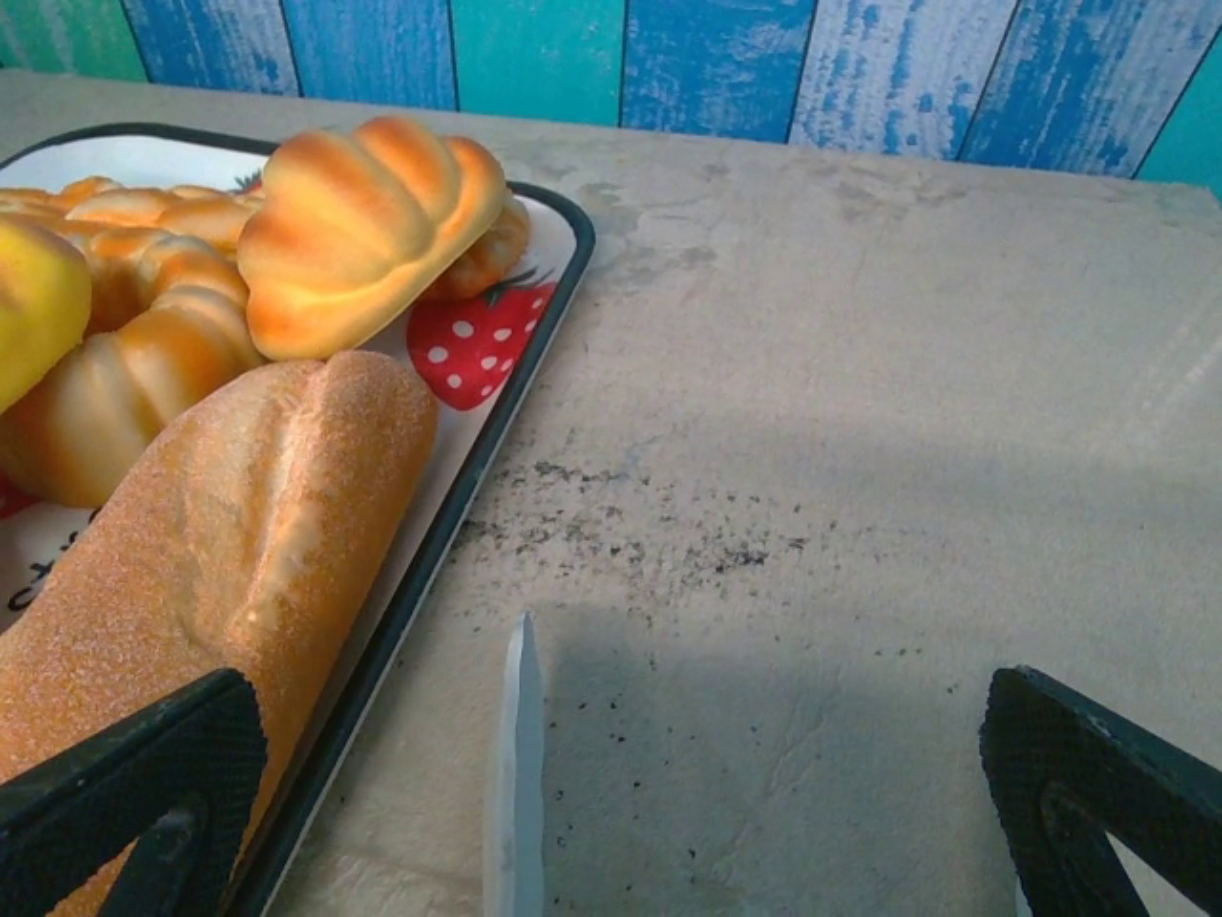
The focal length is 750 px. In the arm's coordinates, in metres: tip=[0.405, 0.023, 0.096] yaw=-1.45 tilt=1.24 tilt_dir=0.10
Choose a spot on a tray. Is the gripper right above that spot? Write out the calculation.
Tray: at (482, 390)
Where the gripper would land: (603, 889)
Offset right in the picture: about -0.043 m
Offset up in the picture: about 0.147 m
Picture right, in the arm's axes = (cos(yaw), sin(yaw)) = (cos(-1.45), sin(-1.45)) = (0.121, -0.993)
Picture up, in the arm's axes = (-sin(yaw), cos(yaw)) = (0.993, 0.121)
Move = offset right * picture right + offset up * picture up = -0.043 * (0.121, -0.993) + 0.147 * (0.993, 0.121) = (0.141, 0.060) m
Target = tip + move = (0.405, 0.023) + (0.141, 0.060) = (0.546, 0.083) m
Length of the move = sqrt(0.141^2 + 0.060^2) = 0.153 m
Lined up (within 0.02 m)? 0.153 >= 0.02, so no
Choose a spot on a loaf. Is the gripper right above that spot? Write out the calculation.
Loaf: at (235, 553)
Where the gripper would land: (603, 889)
Offset right in the picture: about -0.078 m
Offset up in the picture: about 0.049 m
Picture right, in the arm's axes = (cos(yaw), sin(yaw)) = (cos(-1.45), sin(-1.45)) = (0.121, -0.993)
Picture up, in the arm's axes = (-sin(yaw), cos(yaw)) = (0.993, 0.121)
Move = offset right * picture right + offset up * picture up = -0.078 * (0.121, -0.993) + 0.049 * (0.993, 0.121) = (0.039, 0.083) m
Target = tip + move = (0.405, 0.023) + (0.039, 0.083) = (0.444, 0.106) m
Length of the move = sqrt(0.039^2 + 0.083^2) = 0.092 m
Lined up (within 0.02 m)? 0.092 >= 0.02, so no
